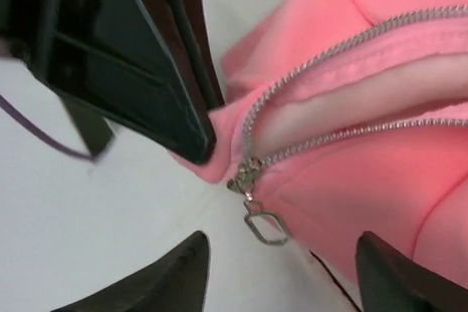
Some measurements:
1. Sideways, where's the slider at (248, 175) compared to the fingertips?
Left 14 millimeters
